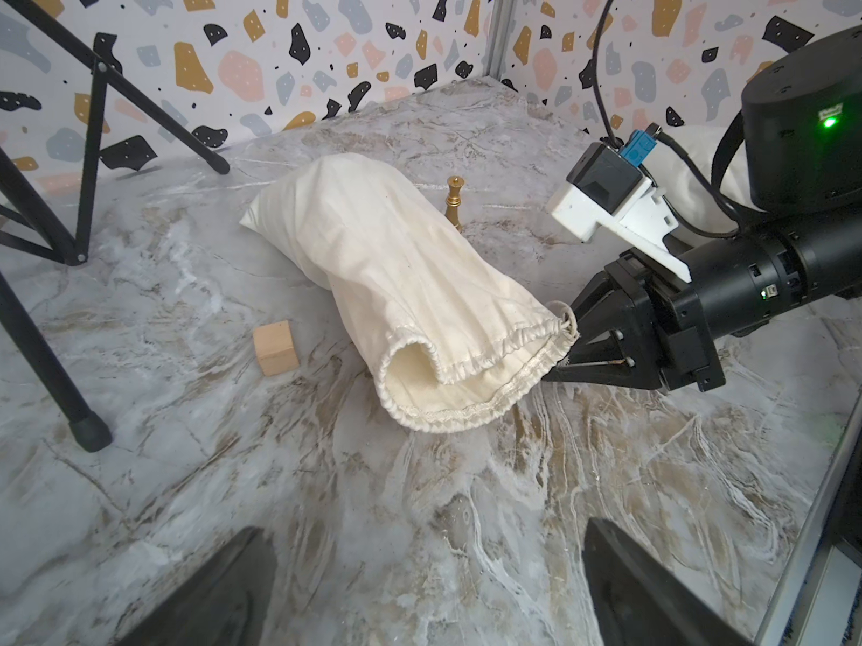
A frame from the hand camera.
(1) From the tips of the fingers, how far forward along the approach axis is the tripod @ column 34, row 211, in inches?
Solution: Roughly 9.6in.
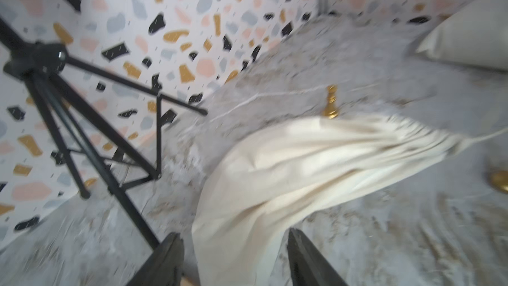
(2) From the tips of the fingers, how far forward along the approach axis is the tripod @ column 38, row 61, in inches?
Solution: Roughly 6.0in.
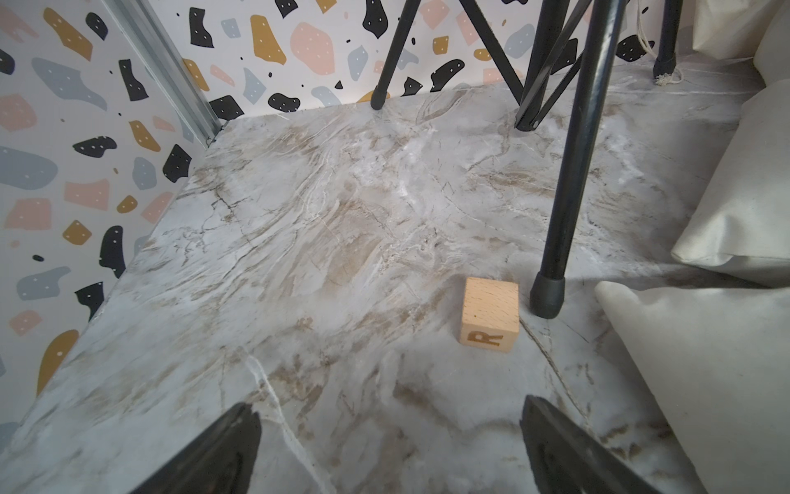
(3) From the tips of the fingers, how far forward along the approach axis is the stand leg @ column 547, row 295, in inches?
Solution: Roughly 2.8in.
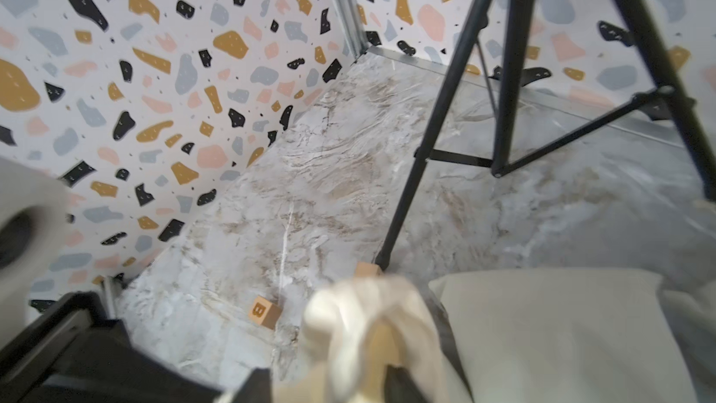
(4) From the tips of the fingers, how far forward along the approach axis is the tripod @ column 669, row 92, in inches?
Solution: Roughly 7.1in.
